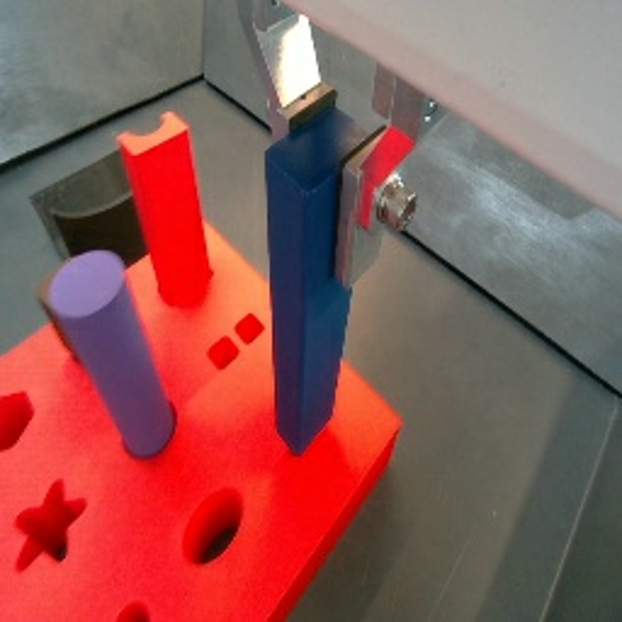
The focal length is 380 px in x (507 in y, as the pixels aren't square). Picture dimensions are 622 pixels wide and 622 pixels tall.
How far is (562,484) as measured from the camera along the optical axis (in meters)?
0.286

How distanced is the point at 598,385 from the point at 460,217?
16.9cm

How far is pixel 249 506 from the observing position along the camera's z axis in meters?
0.224

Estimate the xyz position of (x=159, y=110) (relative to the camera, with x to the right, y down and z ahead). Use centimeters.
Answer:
(-21.5, -22.7, 56.3)

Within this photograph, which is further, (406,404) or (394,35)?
(406,404)

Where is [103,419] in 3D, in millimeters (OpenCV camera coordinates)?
(-133, 52, 250)

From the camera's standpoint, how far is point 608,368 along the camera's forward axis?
0.326 metres

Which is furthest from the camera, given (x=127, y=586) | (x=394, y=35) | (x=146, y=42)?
(x=146, y=42)

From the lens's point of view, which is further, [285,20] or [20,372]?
[20,372]

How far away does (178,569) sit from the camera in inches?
8.09

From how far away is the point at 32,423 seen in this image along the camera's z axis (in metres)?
0.247

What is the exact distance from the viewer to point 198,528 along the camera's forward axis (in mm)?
230

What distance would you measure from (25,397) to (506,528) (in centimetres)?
34.5

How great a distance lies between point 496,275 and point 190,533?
32.5 cm

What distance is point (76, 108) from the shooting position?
0.515 metres

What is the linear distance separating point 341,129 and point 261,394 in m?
0.166

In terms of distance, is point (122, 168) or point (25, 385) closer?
point (25, 385)

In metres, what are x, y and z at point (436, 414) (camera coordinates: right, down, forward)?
(0.110, 0.063, 0.314)

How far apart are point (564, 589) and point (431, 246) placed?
251 millimetres

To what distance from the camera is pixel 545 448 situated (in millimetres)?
300

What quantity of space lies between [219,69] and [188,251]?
39.1cm

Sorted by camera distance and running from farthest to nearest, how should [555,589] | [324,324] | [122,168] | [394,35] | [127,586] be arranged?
[122,168]
[555,589]
[127,586]
[324,324]
[394,35]

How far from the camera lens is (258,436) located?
247 mm
